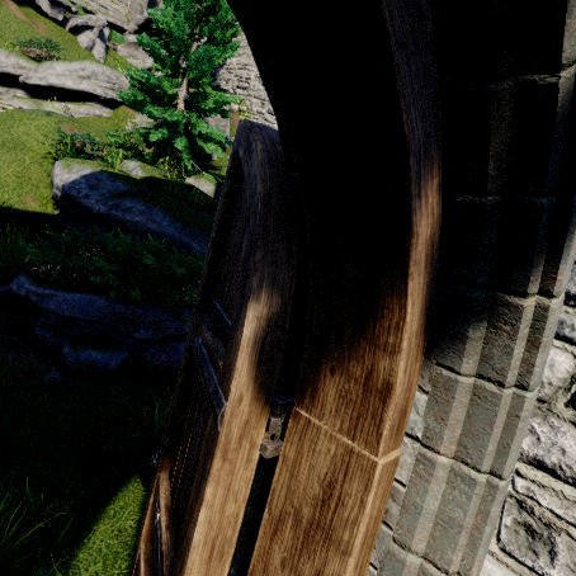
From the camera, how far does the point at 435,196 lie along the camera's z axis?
1242 millimetres

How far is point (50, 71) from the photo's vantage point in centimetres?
1536

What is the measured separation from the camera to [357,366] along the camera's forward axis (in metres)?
1.53

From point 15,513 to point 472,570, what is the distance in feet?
11.7

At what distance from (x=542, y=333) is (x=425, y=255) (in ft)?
1.41

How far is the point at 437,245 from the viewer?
135cm

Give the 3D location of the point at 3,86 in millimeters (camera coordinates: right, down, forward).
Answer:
(-12117, -8559, 15755)

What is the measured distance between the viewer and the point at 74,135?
37.9 feet

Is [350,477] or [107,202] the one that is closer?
[350,477]

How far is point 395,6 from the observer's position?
0.83 meters

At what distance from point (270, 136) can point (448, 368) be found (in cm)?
152

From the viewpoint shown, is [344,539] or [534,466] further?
[534,466]

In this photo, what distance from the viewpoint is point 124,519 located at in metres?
3.66

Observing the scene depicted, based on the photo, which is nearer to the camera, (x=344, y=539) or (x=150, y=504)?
(x=344, y=539)

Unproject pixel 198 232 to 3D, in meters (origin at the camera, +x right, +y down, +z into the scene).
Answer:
(-1.98, -1.23, 8.68)

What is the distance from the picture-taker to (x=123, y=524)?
3.61 meters

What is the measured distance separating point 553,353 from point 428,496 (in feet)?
3.63

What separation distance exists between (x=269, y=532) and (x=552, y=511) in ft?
4.62

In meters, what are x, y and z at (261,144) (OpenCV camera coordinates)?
(-0.14, -0.77, 2.10)

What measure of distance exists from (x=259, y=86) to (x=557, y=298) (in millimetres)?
22300

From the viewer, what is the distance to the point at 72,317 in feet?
19.9

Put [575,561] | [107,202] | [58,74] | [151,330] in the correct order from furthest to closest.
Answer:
[58,74] > [107,202] > [151,330] > [575,561]

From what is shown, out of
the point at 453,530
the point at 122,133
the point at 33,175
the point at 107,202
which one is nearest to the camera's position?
the point at 453,530
